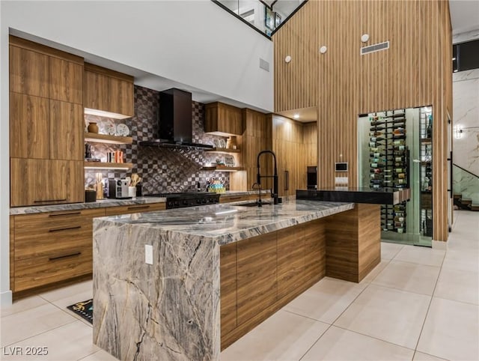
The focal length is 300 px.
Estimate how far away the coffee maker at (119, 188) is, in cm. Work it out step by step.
Edges: (108, 189), (128, 189)
Physical size ≈ 28.7 cm
Apparent size = 128 - 108 = 20 px
Depth = focal length · physical size / apparent size = 300 · 28.7 / 20 = 430.5 cm
